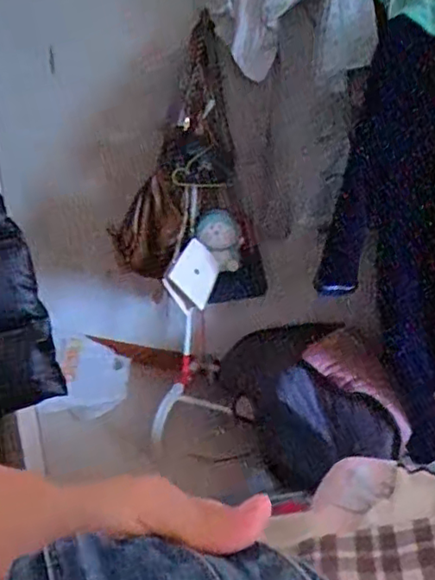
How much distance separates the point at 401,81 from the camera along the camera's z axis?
4.919ft

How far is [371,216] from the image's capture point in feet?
5.703

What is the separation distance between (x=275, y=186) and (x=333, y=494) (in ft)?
3.440

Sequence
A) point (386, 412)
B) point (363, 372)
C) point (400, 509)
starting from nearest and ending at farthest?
point (400, 509), point (386, 412), point (363, 372)

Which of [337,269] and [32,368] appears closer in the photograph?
[32,368]

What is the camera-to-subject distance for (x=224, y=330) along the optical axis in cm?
192.8

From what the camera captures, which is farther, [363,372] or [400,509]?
[363,372]

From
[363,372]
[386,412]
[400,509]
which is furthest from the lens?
[363,372]

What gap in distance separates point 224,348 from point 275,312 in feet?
0.715

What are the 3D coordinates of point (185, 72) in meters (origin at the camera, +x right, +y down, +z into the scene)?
(-0.094, -0.647, 1.700)

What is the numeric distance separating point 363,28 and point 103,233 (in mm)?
956

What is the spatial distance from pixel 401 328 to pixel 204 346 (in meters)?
0.653

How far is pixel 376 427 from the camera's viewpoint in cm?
155.6

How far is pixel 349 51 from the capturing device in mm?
1625

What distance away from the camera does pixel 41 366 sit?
956mm

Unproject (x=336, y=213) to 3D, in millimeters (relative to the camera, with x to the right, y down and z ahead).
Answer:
(359, -231, 1741)

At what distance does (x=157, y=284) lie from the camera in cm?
175.3

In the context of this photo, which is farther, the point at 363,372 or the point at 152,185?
the point at 363,372

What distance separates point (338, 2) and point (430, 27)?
304mm

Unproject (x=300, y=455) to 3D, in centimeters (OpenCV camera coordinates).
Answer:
(23.3, 46.0, 164.8)

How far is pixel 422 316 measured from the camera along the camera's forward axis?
1859mm

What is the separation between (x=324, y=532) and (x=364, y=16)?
134.6cm

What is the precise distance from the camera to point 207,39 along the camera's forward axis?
167.7cm
